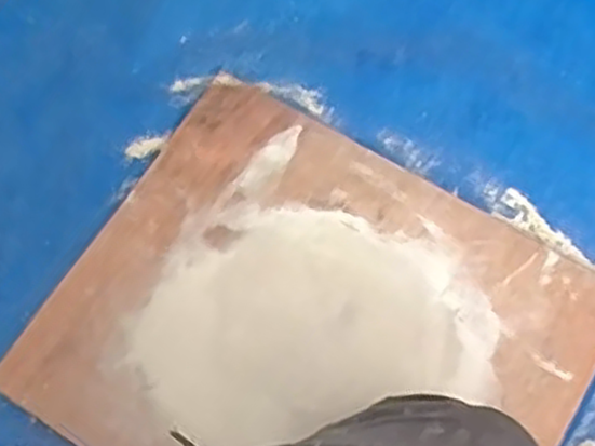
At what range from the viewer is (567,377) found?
2.643ft

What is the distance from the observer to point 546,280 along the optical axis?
2.780 feet

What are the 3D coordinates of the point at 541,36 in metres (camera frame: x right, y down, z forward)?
(0.278, -0.213, 0.954)

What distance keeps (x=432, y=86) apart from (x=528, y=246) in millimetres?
209

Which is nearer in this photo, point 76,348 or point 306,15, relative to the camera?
point 76,348

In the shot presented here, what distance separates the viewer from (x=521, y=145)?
2.967 ft

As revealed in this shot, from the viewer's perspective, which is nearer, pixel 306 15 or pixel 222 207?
pixel 222 207

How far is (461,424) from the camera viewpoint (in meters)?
0.649

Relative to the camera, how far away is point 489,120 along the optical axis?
0.908 meters

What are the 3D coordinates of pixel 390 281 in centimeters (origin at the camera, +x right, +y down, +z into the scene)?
(9.5, 6.1, 84.5)

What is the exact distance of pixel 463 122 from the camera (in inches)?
35.84

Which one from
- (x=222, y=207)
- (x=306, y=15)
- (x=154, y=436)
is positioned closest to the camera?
(x=154, y=436)

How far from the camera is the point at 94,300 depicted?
2.730 ft

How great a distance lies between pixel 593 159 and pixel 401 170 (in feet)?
0.695

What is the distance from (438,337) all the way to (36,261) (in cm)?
43.0

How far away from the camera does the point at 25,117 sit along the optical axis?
90.9cm

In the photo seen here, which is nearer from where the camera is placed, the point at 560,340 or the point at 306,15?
the point at 560,340

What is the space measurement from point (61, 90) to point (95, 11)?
111 millimetres

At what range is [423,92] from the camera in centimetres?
92.6

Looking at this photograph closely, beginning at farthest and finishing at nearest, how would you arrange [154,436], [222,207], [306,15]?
[306,15] > [222,207] > [154,436]

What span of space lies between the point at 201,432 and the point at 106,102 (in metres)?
0.388

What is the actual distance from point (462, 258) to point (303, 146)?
8.20 inches

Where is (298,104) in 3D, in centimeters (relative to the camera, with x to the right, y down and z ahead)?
(0.0, -13.4, 92.8)
